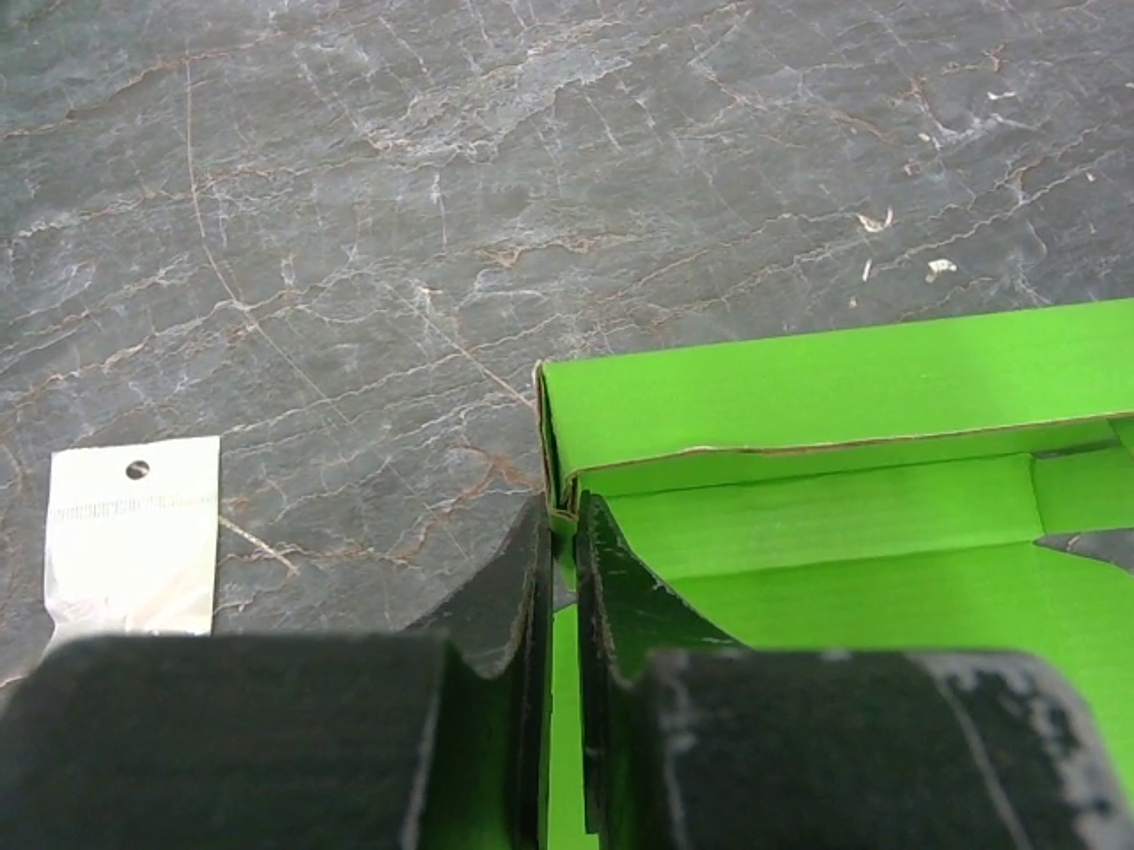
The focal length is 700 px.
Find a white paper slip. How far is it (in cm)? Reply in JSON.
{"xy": [132, 509], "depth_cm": 19.2}
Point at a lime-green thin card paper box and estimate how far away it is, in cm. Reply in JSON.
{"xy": [844, 487], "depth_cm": 18.2}
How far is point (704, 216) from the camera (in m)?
0.22
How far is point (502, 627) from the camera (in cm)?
8.4
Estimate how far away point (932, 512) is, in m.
0.18
